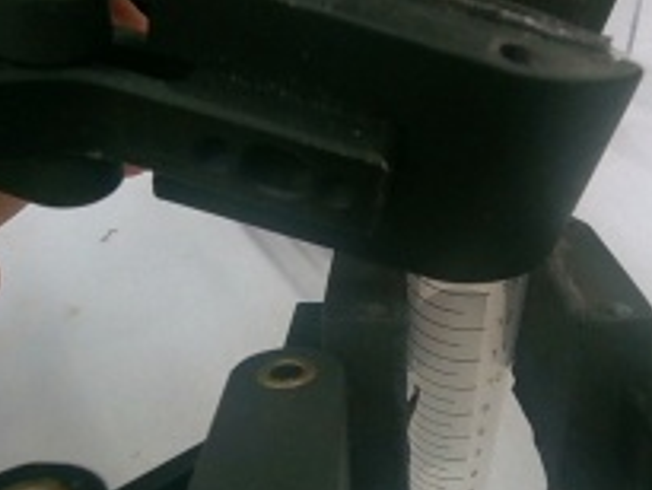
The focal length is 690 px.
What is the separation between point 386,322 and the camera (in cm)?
8.1

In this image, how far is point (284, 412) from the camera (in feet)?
0.238

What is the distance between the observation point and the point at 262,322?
244 mm

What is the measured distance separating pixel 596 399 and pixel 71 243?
24.6 cm

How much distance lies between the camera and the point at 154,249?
280mm

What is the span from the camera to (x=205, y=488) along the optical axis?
6.2 centimetres

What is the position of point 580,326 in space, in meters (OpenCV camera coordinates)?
(0.031, 0.010, 0.080)

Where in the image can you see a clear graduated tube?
(459, 418)

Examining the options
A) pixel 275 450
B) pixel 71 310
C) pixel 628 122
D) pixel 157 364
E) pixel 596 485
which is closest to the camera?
pixel 275 450

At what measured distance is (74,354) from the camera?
245 millimetres

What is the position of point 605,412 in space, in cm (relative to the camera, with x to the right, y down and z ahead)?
(3.5, 2.1, 8.3)

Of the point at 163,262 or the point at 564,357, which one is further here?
the point at 163,262

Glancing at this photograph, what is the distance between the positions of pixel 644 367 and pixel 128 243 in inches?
9.24

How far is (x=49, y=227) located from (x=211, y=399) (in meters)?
0.120

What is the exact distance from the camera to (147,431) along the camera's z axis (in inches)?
8.55

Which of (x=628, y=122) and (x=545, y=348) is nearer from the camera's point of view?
(x=545, y=348)

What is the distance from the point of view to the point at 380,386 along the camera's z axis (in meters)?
0.083

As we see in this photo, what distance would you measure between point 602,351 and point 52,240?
254 millimetres
